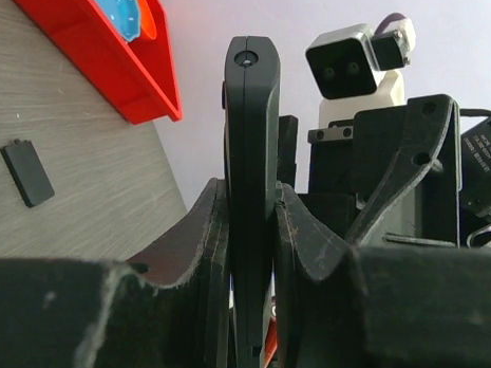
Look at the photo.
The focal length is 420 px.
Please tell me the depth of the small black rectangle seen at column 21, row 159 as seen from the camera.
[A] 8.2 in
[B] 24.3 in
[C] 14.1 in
[C] 14.1 in
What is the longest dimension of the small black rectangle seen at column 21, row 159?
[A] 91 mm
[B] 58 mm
[B] 58 mm
